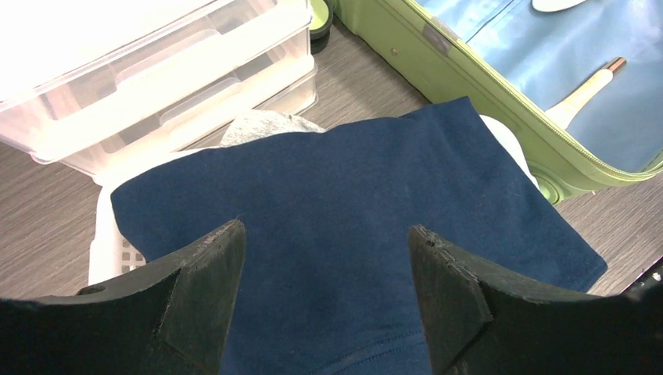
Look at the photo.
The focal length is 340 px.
Please say distance from gripper finger tip until the navy garment @ <330, 191>. A rough figure will do. Use a full sentence.
Answer:
Measured at the fingertips, my distance to the navy garment @ <330, 191> is 7 cm.
Along the gripper's pointing direction, how far is the fingertip plane from the grey garment @ <259, 124>? A rough figure will do. Use a full sentence.
Answer:
Counting only the direction the gripper points, the grey garment @ <259, 124> is ahead of the jaw tips by 11 cm.
Could you work out how far sideways the hand must move to line up with the grey garment @ <259, 124>? A rough figure will do. Use a full sentence.
Answer:
Relative to the jaws, the side-to-side position of the grey garment @ <259, 124> is 5 cm to the left.
